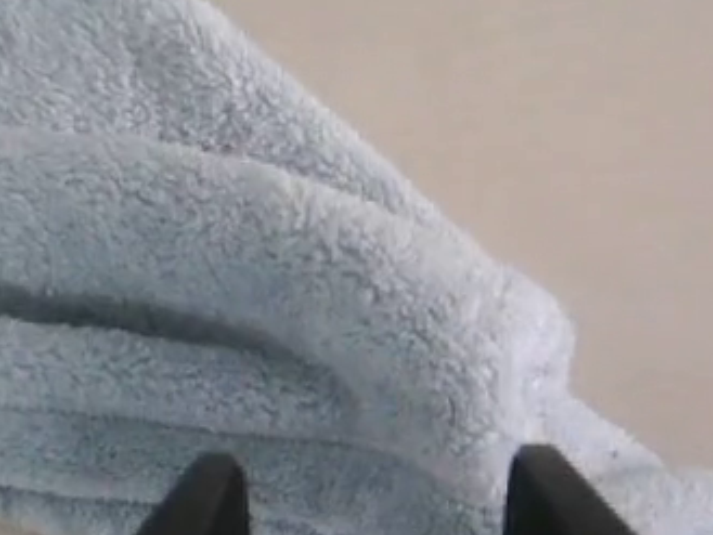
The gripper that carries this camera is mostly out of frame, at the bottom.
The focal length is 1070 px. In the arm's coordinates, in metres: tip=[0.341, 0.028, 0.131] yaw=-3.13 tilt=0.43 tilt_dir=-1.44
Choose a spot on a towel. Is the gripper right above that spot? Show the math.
Towel: pixel (35, 245)
Going straight down, the gripper lands at: (393, 428)
Offset right in the picture ≈ -0.084 m
Offset up in the picture ≈ 0.041 m
Picture right, in the arm's axes = (cos(yaw), sin(yaw)) = (cos(-3.13), sin(-3.13)) = (-1.000, -0.012)
Picture up, in the arm's axes = (-sin(yaw), cos(yaw)) = (0.012, -1.000)
Move = offset right × picture right + offset up × picture up = -0.084 × (-1.000, -0.012) + 0.041 × (0.012, -1.000) = (0.084, -0.040) m
Target = tip + move = (0.341, 0.028) + (0.084, -0.040) = (0.425, -0.012) m
Distance to move = √(0.084² + (-0.040)²) = 0.093 m
Lined up (within 0.02 m)? 0.093 ≥ 0.02, so no
